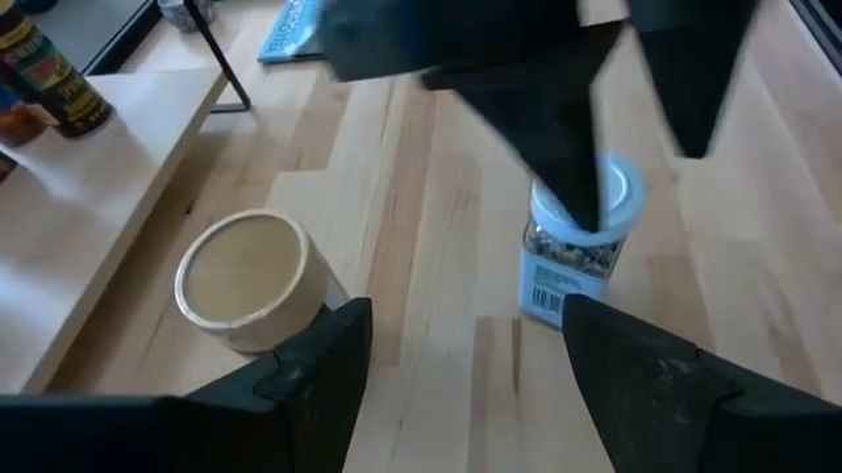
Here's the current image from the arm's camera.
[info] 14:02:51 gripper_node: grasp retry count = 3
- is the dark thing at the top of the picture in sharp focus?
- no, it's pretty blurry.
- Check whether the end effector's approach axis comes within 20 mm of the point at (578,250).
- Nope.
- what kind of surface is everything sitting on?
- a light wood plank surface
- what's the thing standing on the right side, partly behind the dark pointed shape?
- it's a small clear container with a light blue lid and a barcode label.
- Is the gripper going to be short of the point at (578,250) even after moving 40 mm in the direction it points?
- Yep.
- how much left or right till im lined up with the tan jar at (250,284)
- The side-to-side move that centers the gripper on the tan jar at (250,284) is 85 mm left.
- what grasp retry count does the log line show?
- the log shows a grasp retry count of 3.
